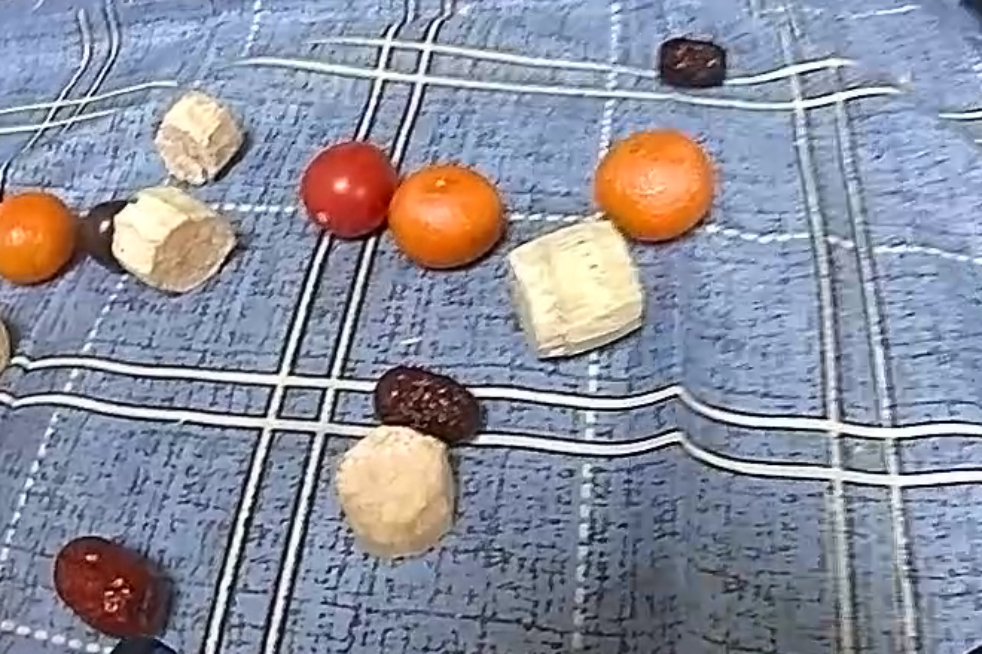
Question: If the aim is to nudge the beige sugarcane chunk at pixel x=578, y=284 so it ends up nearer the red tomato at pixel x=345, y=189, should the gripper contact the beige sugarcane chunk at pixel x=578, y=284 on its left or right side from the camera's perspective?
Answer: Right.

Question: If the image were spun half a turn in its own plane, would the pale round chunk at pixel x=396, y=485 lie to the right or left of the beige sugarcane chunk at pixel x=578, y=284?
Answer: Right.

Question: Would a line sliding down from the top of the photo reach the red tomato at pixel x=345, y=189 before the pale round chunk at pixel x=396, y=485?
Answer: Yes.

